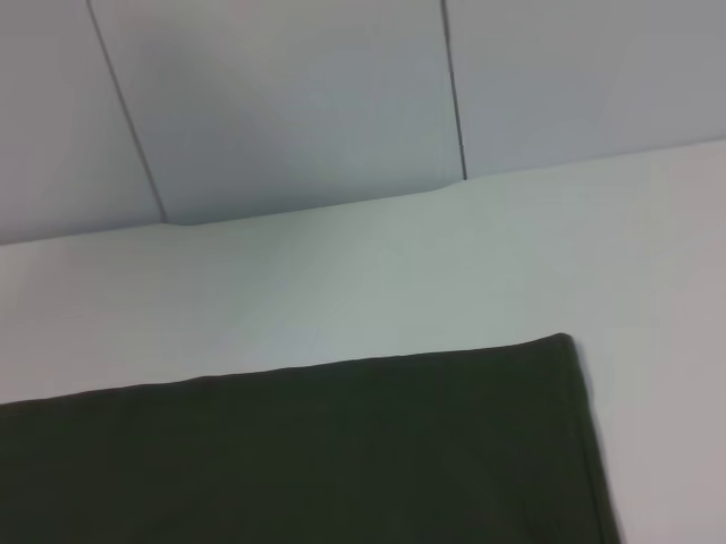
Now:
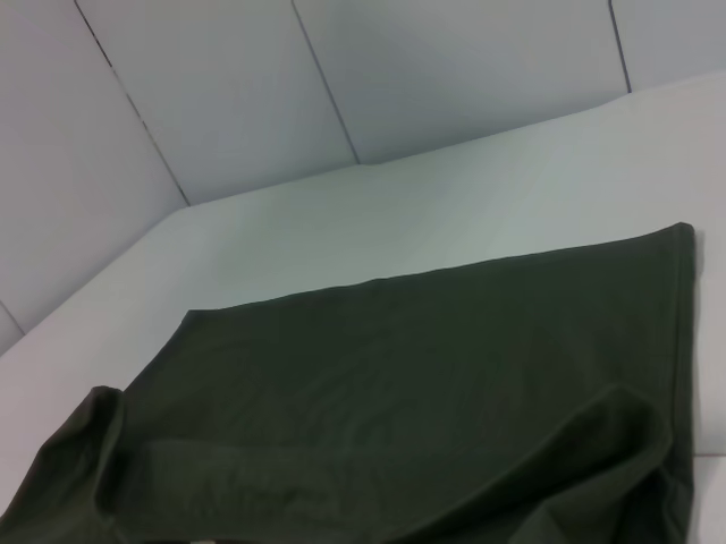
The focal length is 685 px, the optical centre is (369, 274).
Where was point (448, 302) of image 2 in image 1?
[303, 414]
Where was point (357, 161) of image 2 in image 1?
[164, 218]
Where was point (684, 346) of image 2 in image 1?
[603, 492]
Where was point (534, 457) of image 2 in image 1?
out of view
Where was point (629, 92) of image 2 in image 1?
[465, 178]
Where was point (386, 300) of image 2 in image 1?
[219, 408]
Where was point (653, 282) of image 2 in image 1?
[547, 404]
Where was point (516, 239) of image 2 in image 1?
[375, 335]
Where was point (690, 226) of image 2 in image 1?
[569, 337]
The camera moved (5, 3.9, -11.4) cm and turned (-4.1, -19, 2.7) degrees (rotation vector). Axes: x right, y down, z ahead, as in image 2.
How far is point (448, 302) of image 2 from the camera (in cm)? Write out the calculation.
Match in image 1: (303, 414)
Lens distortion: small
With the camera's turn undone = (303, 414) rotated by (4.1, 19, -2.7) degrees = (539, 364)
Disparity in x = 539 - 448 = 91 px
Pixels from centre = 539 - 369 = 170 px
Depth = (focal length × move right - pixels from centre × move ahead) / disparity = (685 × 5 - 170 × (-11.4)) / 91 = (3425 - (-1938)) / 91 = 5363 / 91 = 58.9 cm
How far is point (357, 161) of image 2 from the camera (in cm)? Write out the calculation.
Match in image 1: (164, 218)
Lens distortion: small
With the camera's turn undone = (164, 218) rotated by (4.1, 19, -2.7) degrees = (393, 175)
Disparity in x = 393 - 357 = 36 px
Pixels from centre = 393 - 369 = 24 px
Depth = (focal length × move right - pixels from centre × move ahead) / disparity = (685 × 5 - 24 × (-11.4)) / 36 = (3425 - (-273.6)) / 36 = 3698.6 / 36 = 102.7 cm
